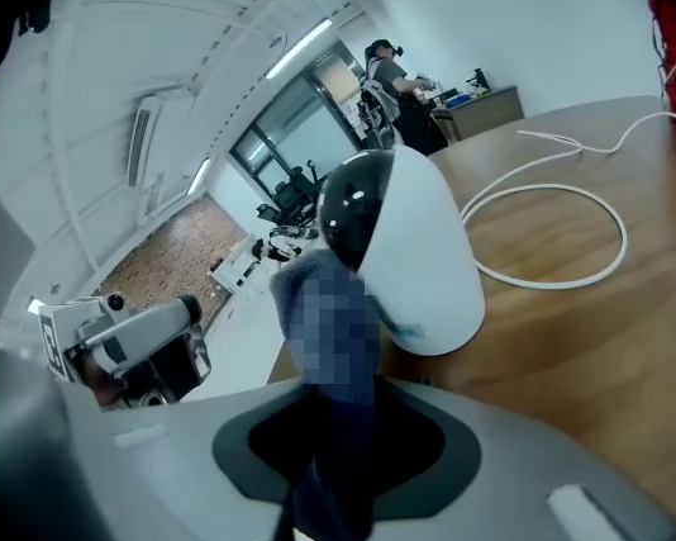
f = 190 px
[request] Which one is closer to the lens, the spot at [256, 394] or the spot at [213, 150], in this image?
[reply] the spot at [256, 394]
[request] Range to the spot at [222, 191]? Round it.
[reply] 456 cm
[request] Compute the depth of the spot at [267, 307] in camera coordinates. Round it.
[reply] 244 cm
